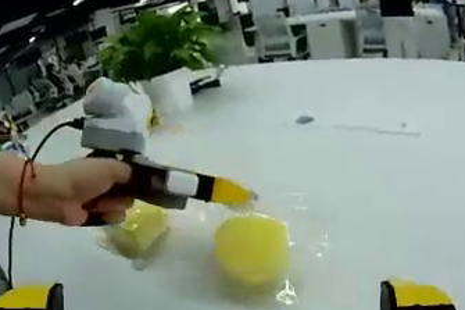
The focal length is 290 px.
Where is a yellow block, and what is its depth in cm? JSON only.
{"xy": [251, 239], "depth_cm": 28.3}
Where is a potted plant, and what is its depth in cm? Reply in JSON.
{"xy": [131, 54], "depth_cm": 78.7}
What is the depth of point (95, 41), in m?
5.049
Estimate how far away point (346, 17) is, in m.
2.807
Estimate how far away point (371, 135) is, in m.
0.488
